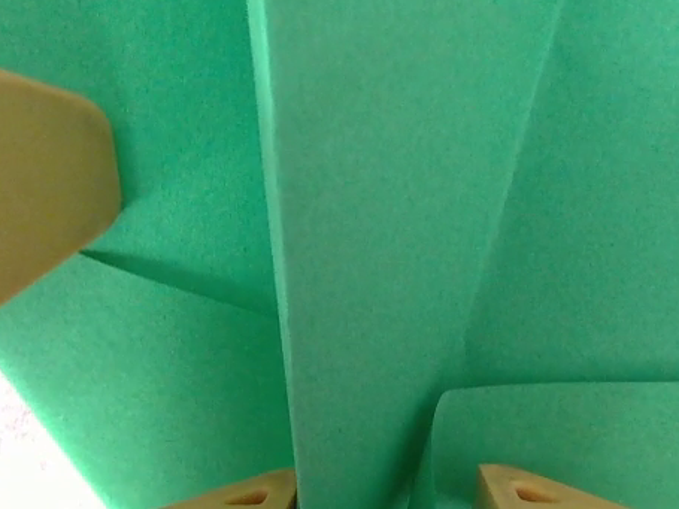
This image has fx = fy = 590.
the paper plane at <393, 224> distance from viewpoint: 7 centimetres
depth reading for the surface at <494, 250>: 8 centimetres
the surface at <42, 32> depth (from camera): 8 centimetres
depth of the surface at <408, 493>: 9 centimetres
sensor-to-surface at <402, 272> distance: 7 centimetres
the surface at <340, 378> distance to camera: 7 centimetres
